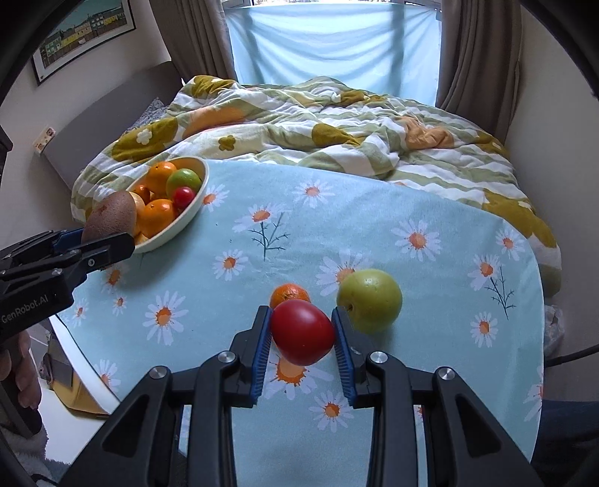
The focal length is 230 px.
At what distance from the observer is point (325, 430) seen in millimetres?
149

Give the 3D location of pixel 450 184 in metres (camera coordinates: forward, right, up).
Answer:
(0.515, 0.418, 0.199)

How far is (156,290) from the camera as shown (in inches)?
9.39

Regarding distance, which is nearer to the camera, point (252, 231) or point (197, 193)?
point (252, 231)

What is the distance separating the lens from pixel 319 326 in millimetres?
101

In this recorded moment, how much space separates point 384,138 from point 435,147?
0.759 ft

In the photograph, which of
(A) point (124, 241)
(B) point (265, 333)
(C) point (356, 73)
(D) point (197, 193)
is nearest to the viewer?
(B) point (265, 333)

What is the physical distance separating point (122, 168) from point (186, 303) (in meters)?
0.882

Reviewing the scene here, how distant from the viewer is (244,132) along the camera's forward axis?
69.3 centimetres

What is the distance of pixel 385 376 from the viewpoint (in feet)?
0.212

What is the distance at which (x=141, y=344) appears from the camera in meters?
0.201

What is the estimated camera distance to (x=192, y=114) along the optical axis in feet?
2.401

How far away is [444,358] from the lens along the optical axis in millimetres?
167

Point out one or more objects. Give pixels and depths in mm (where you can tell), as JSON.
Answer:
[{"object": "red fruit", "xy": [302, 332], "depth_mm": 99}, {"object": "green apple", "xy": [370, 301], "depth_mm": 161}, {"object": "small orange", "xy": [290, 294]}]

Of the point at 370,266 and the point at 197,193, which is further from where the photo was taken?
the point at 197,193

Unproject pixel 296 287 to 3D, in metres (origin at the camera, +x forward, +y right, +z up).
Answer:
(0.196, -0.003, -0.027)

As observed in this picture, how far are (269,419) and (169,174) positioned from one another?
35.3 centimetres

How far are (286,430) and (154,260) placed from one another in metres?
0.257
